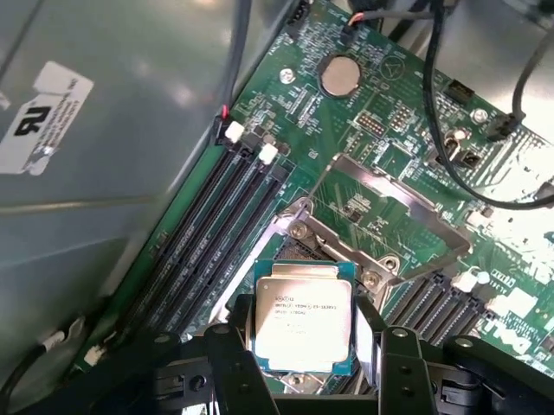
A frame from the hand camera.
[request] Camera distance of the spot at [129, 72] (centimetres)?
[reply] I'd estimate 10.2 cm.
[request] Distance of the spot at [129, 72] relative to the spot at [267, 163] (centimetres)?
[reply] Roughly 8.5 cm in a straight line.
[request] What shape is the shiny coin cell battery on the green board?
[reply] It is round, like a flat disc.
[request] How far are the cpu near [304, 315] and the spot near [299, 251] from each other (centimetres)?
[reply] About 5.3 cm apart.
[request] I'm trying to tell which is farther from the camera, the spot at [137, 180] or the spot near [299, 251].
[reply] Probably the spot near [299, 251].
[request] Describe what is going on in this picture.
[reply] A black gripper is reaching into a metal computer case, over a green motherboard. The board has long dark memory slots and a raised metal frame, and a few black cables run around it. A white label is stuck to the grey metal on the left.
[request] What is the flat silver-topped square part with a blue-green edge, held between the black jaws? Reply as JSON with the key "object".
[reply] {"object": "CPU"}
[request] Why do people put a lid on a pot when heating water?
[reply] To trap heat so it boils faster.
